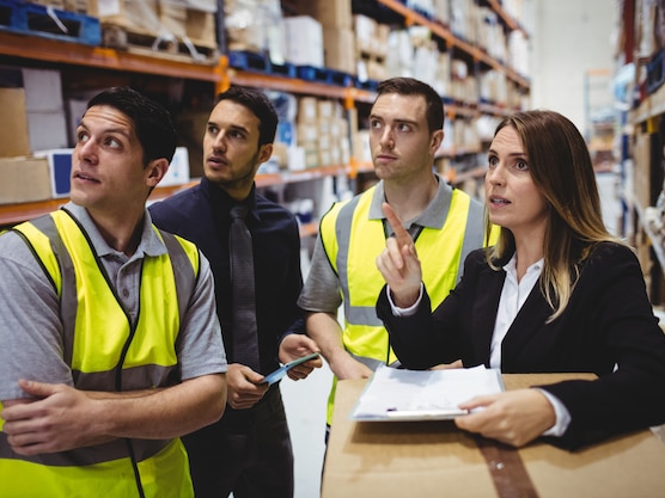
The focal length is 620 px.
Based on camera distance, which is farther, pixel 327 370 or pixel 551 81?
pixel 551 81

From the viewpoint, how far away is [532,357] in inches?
57.9

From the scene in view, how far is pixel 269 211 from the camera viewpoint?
2.43 m

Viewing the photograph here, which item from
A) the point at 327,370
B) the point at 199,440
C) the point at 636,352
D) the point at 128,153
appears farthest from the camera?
the point at 327,370

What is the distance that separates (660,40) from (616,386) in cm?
254

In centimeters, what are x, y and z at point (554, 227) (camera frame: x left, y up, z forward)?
(-56, 5, 157)

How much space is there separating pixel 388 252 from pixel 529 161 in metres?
0.41

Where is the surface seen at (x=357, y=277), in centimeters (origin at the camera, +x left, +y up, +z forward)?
(-9, -10, 217)

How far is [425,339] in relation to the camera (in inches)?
64.0

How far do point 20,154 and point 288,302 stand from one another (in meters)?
1.29

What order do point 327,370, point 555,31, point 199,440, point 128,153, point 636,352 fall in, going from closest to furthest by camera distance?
point 636,352
point 128,153
point 199,440
point 327,370
point 555,31

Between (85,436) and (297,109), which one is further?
(297,109)

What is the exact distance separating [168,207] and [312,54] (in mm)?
2927

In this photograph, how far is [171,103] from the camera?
4316 mm

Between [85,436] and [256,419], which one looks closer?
[85,436]

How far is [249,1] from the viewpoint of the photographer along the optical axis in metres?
3.98

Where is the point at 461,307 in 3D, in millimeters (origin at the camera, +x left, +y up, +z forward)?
(-352, -160, 1714)

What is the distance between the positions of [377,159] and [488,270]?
785 millimetres

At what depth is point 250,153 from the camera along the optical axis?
2.37 meters

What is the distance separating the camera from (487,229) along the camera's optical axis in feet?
5.99

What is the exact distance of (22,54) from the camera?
2.51 meters

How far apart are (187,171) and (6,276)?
7.31ft

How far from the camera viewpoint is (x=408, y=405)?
1.22m
